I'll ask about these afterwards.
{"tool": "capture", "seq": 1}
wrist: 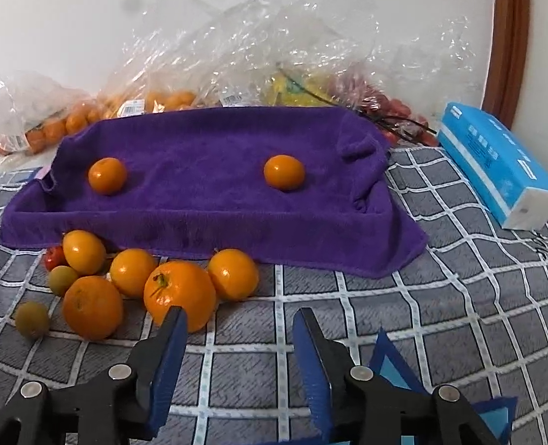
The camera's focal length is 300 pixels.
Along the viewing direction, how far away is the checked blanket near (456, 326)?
around 162 millimetres

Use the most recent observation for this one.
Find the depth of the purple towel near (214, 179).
around 292 millimetres

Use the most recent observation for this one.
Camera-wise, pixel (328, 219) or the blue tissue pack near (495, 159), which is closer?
pixel (328, 219)

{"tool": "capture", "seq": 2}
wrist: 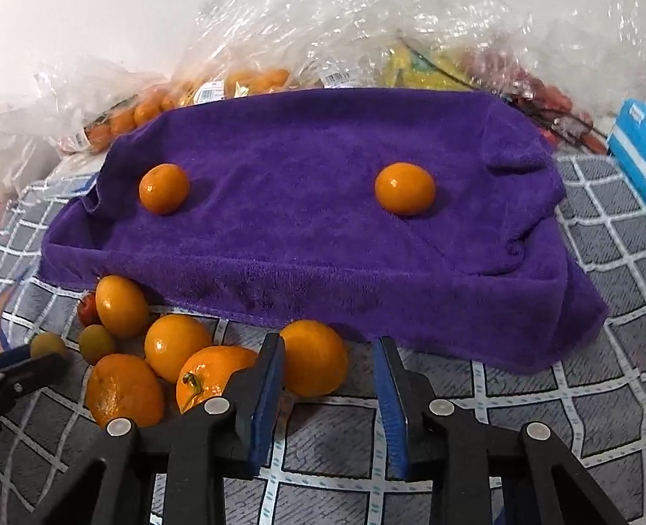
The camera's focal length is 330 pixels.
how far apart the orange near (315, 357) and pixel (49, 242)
around 223 millimetres

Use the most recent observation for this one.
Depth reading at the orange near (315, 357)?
around 119 millimetres

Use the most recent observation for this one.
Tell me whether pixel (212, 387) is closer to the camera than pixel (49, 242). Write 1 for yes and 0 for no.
1

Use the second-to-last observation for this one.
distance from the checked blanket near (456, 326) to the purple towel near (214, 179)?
around 244 millimetres

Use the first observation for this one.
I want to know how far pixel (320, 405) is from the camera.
around 72 millimetres

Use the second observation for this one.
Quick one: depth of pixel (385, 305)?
around 135 millimetres

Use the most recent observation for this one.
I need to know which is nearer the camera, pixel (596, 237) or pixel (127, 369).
pixel (127, 369)

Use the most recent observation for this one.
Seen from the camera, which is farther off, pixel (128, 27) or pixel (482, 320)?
pixel (128, 27)

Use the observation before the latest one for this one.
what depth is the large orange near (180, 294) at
around 157 millimetres

